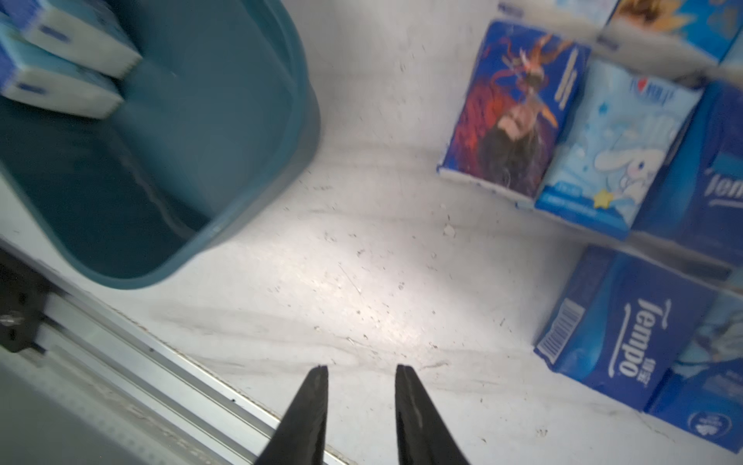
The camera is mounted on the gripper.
Reading the image from its right edge, does the tissue pack at (73, 28) come later than the light-blue pack at (630, 112)?
[A] no
[B] yes
=> B
If a robot misplaced the blue Tempo pack at (630, 309) onto the tissue pack at (73, 28)'s location, which direction in the image fixes it, right or left?
[A] right
[B] left
=> A
